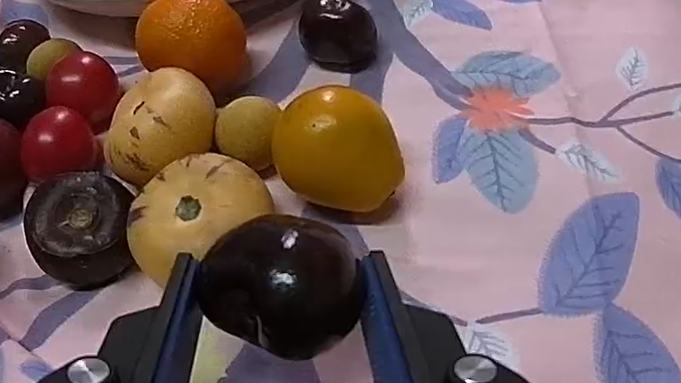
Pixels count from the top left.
(1) To put a marker next to the deep yellow fruit at (333, 141) on the side nearest the big orange at (195, 33), should it go on the right or left of the deep yellow fruit at (333, 141) in the photo?
Solution: Left.
(2) Reading across the image the way English is read, which one comes later, the deep yellow fruit at (333, 141) or the big orange at (195, 33)?
Solution: The deep yellow fruit.
